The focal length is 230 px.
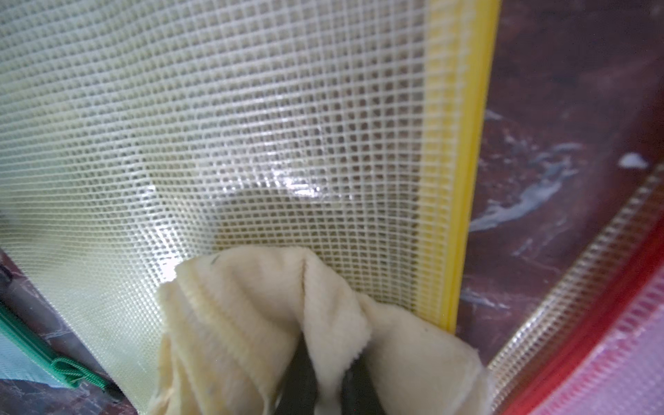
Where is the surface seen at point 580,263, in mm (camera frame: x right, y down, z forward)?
(76, 16, 70)

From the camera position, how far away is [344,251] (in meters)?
0.084

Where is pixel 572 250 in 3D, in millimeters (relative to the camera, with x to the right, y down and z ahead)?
(73, 12, 69)

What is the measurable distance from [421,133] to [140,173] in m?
0.099

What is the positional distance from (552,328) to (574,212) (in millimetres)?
43

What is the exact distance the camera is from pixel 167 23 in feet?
0.209

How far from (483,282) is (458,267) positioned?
0.038 ft

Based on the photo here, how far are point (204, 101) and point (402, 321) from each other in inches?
3.72

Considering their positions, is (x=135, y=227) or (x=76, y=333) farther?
(x=76, y=333)

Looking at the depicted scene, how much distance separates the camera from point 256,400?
7.3 centimetres

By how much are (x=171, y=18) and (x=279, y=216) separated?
60 millimetres

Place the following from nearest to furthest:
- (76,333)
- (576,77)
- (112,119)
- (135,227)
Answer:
(576,77), (112,119), (135,227), (76,333)

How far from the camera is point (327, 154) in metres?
0.069

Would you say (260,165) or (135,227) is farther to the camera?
(135,227)

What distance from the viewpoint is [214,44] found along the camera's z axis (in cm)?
6.3

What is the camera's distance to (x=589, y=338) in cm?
7.7

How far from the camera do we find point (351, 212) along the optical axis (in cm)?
7.6

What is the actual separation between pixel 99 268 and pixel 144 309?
30 mm

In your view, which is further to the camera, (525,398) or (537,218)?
(525,398)

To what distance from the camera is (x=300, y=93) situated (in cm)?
6.4

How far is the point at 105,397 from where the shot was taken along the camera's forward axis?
8.17 inches

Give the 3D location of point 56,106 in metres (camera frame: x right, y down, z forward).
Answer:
(-0.095, -0.032, 0.082)

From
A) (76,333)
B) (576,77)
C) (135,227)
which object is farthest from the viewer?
(76,333)
